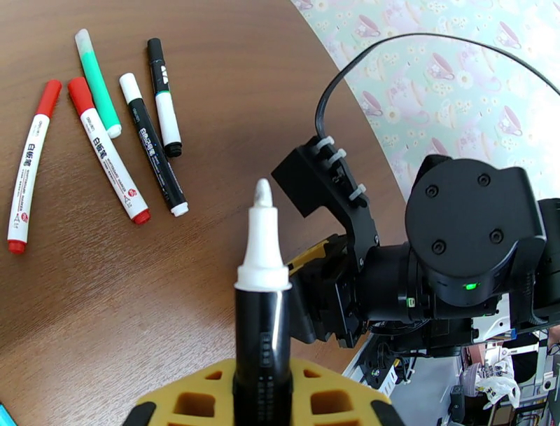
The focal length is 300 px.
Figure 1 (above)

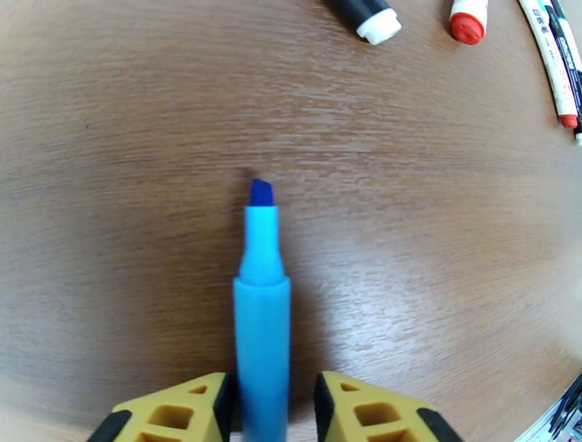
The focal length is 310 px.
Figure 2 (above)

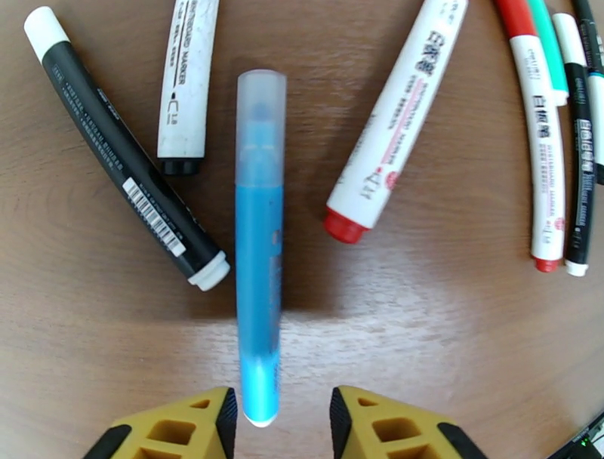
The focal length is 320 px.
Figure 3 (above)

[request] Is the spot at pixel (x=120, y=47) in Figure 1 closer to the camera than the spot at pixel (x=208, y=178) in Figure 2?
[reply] No
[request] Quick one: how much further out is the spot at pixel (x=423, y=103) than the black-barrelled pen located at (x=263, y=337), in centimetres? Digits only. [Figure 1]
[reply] 47
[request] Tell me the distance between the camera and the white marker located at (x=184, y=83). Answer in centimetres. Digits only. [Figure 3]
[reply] 8
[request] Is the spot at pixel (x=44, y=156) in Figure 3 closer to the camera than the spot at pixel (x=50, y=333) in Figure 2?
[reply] No
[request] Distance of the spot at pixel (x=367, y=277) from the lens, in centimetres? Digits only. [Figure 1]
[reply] 20
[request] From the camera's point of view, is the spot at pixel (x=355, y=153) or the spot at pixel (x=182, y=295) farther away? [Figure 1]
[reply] spot at pixel (x=355, y=153)
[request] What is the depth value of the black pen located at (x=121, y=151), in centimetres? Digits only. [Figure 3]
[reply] 9
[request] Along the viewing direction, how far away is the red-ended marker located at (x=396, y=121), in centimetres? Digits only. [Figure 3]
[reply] 9
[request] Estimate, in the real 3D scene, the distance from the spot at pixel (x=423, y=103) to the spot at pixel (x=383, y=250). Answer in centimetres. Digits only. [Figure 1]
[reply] 50
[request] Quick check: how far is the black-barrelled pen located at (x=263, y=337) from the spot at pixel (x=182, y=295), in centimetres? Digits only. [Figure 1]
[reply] 18
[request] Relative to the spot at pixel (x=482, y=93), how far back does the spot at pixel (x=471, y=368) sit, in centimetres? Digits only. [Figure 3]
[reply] 3
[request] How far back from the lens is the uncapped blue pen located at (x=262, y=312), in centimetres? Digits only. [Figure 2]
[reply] 7
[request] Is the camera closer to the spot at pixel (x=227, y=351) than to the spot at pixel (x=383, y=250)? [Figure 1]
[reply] No
